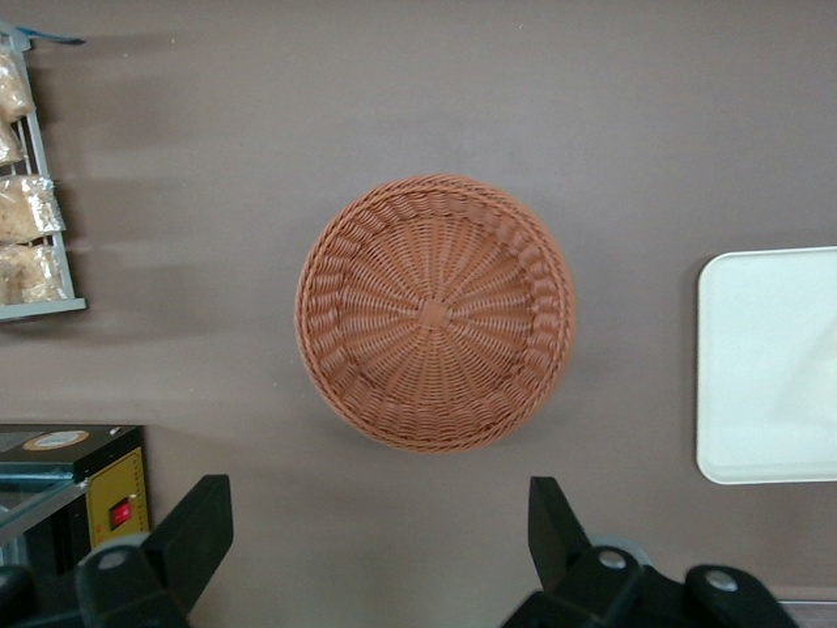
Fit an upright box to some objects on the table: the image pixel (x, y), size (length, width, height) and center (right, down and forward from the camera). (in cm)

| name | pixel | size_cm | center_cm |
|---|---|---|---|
| round wicker basket | [434, 313] | [28.5, 28.4, 5.8] | [1.6, 0.2, 55.8] |

